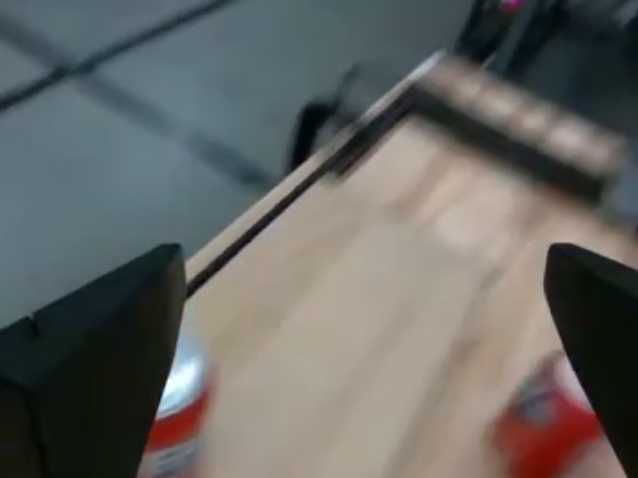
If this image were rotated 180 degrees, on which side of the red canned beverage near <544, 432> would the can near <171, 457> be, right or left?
Right.
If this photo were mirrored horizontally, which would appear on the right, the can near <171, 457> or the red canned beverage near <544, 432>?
The can.
